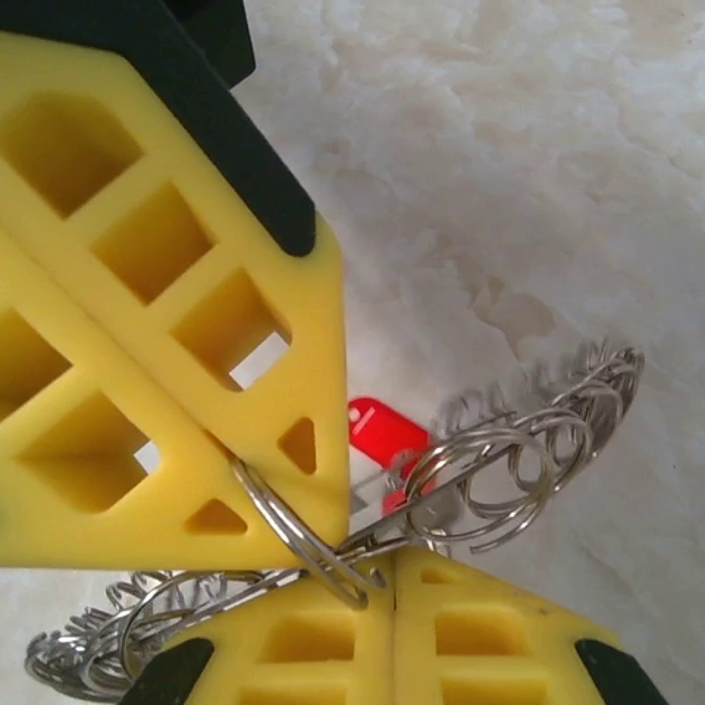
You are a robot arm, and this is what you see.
- Find the distance between the red-tagged key at column 382, row 432 and the camera.
- Roughly 235 mm.
- Relative to my fingertips, how far to the side is the red-tagged key at column 382, row 432?
- Probably 5 mm left.
